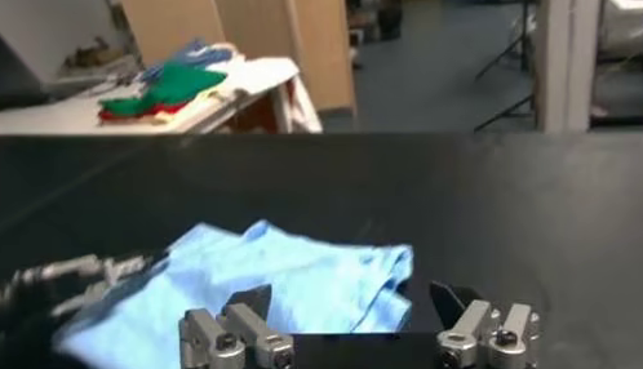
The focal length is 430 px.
In terms of distance from the camera, does the point at <421, 151> exceed the point at <26, 1>? Return a boolean.

False

How far away does the point at <162, 40> sit from the point where this was shot, in m? Leave out the unit.

2.45

How far does the point at <585, 276> lie from the point of view of this shot, in m? Leave out the unit.

0.36

Would you say the point at <624, 111> or the point at <408, 72> is farther from the camera?

point at <408, 72>

In three-dimensional space, how far apart are the point at <624, 111> and the point at <421, 151>, in m? Leave out the unit.

2.32

